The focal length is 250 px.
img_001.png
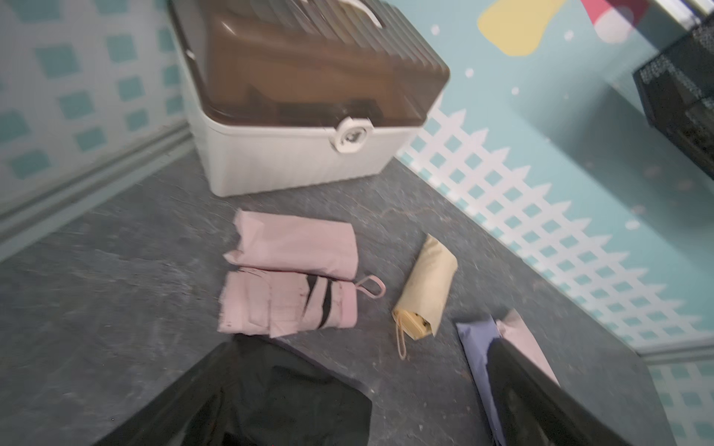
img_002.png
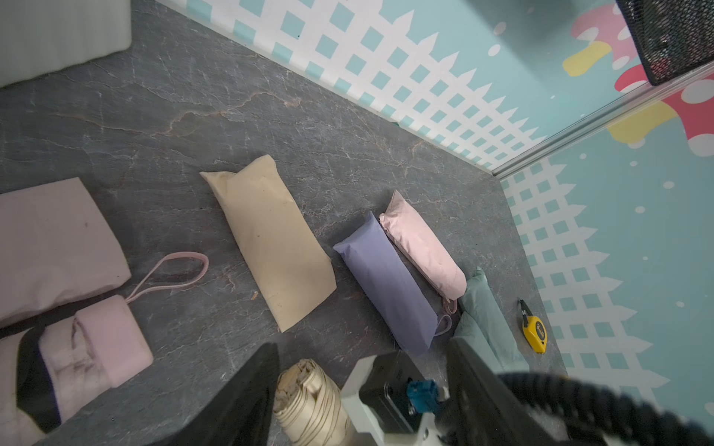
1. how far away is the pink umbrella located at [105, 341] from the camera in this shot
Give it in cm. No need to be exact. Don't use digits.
Sixteen centimetres.
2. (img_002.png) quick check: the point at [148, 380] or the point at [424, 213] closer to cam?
The point at [148, 380].
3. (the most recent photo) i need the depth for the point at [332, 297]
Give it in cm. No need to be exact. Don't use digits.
Thirty centimetres.
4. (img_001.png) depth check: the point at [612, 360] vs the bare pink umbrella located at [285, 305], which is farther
The point at [612, 360].
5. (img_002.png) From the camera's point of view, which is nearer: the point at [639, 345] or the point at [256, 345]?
The point at [256, 345].
